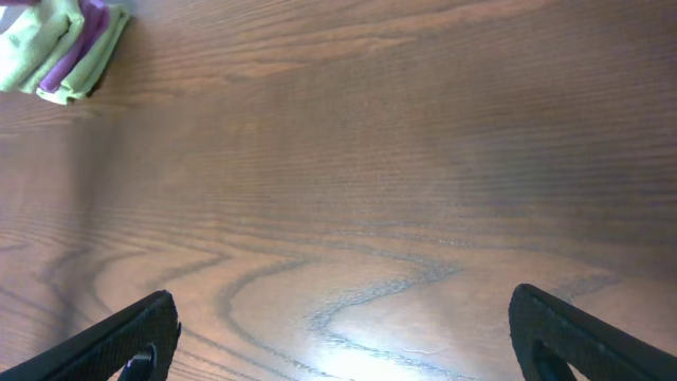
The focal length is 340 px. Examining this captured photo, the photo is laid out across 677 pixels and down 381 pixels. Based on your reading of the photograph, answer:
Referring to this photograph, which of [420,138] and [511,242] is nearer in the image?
[511,242]

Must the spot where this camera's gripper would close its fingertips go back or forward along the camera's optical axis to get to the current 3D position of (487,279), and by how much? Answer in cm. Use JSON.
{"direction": "forward", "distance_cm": 11.7}

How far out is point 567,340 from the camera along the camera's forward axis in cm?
7.1

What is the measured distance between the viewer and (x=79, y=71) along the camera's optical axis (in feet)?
1.53

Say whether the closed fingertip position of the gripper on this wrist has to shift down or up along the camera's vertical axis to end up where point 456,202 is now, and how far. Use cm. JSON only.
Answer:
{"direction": "up", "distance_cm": 2.6}

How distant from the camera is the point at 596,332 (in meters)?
0.07

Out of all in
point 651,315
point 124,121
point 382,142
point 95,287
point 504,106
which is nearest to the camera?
point 651,315

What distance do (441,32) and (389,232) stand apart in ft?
0.53

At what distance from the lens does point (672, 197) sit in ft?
0.60

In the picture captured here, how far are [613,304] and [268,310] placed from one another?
226 millimetres

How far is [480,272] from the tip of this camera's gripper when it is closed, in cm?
15.1

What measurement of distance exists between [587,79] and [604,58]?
16 mm

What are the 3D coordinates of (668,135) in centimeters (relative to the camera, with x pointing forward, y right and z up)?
(18.9, 18.4, 2.9)

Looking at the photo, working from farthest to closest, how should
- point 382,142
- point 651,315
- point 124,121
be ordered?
point 124,121 > point 382,142 > point 651,315

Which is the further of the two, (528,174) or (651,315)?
(528,174)

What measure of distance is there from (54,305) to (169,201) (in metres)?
0.21

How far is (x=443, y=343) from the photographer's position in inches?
8.42

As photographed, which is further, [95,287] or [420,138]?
[95,287]

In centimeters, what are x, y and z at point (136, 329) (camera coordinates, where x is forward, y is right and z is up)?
(7.7, -4.5, -3.2)

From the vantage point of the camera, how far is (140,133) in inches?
16.40

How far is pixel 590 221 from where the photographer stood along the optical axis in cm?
19.5

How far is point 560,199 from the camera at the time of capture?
204 mm

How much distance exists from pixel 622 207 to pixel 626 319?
0.194 feet

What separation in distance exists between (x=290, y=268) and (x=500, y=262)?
0.505 ft

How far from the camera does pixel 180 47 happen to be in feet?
1.39

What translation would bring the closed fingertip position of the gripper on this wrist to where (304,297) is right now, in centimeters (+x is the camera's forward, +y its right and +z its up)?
(17.0, -2.4, -4.9)

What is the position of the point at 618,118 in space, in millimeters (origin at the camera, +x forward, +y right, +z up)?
(201, 168, 42)
